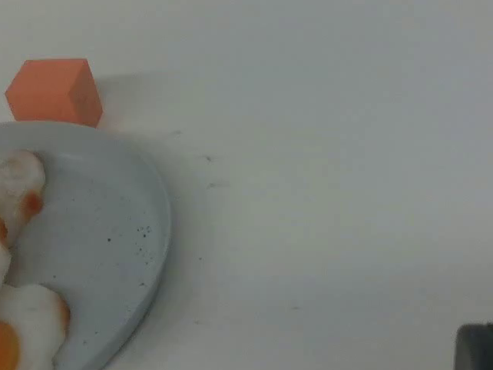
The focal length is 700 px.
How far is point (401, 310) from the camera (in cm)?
28.8
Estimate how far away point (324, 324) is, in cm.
28.6
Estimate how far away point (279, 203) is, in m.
0.339
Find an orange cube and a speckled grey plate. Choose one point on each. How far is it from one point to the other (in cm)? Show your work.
Orange cube: pixel (53, 91), depth ≈ 36.6 cm
Speckled grey plate: pixel (113, 203), depth ≈ 34.7 cm
Difference in the image plane ≈ 6.8 cm
Depth difference = 36.6 − 34.7 = 1.9 cm
Straight-line distance = √(difference in the image plane² + depth difference²) = √(6.8² + 1.9²) = 7.1 cm
